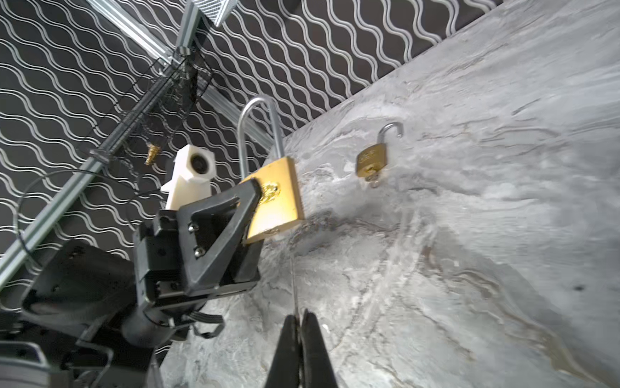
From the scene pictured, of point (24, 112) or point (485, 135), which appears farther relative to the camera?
point (24, 112)

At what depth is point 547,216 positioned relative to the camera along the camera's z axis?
0.629 feet

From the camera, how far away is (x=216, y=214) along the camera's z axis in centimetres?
19.7

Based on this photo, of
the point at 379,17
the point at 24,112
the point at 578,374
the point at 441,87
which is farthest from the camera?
the point at 24,112

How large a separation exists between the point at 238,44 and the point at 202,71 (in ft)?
0.51

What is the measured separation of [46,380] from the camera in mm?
202

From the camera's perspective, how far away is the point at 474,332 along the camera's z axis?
18.7cm

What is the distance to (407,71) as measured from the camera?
451 millimetres

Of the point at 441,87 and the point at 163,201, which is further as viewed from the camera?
the point at 163,201

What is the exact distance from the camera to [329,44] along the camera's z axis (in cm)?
54.9

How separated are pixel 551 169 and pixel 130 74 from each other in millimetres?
938

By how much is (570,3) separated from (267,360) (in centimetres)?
54.3

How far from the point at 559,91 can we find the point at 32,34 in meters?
1.02

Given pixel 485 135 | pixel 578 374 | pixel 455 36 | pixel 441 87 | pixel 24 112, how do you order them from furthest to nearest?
1. pixel 24 112
2. pixel 455 36
3. pixel 441 87
4. pixel 485 135
5. pixel 578 374

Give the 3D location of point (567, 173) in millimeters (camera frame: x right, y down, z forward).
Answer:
(203, -16, 197)

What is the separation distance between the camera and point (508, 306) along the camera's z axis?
0.18 meters

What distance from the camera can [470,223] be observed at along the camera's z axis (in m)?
0.23

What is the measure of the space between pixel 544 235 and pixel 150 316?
12.82 inches

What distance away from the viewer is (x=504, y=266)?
195 millimetres

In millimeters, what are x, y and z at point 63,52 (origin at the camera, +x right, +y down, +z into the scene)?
(-649, -349, 590)

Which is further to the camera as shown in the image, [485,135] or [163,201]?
[163,201]

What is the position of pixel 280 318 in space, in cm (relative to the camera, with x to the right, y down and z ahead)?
(-4.5, 17.4, 35.6)

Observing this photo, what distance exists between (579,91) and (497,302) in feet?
0.63
